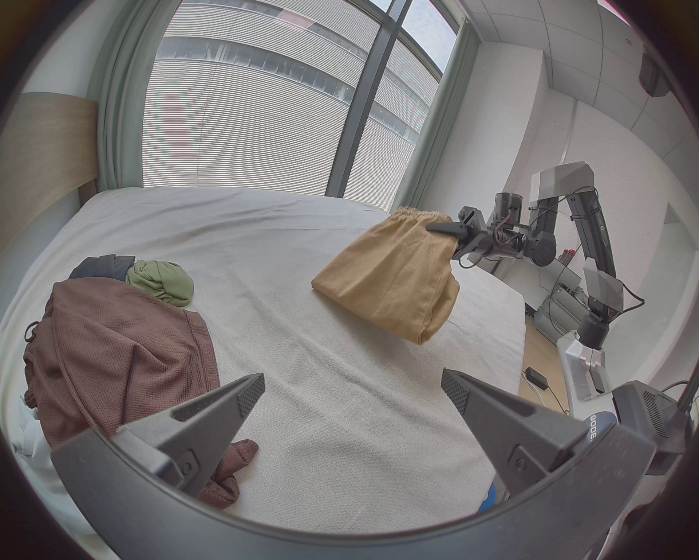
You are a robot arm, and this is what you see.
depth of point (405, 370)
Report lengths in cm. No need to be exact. About 29 cm.
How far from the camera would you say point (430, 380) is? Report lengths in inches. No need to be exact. 11 in or so.
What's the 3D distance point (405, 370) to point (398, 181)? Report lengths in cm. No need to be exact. My estimate is 192 cm.
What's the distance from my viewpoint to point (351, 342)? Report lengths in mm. It's 310 mm away.
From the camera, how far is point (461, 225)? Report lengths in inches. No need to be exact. Looks like 12 in.
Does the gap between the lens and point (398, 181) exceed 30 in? Yes
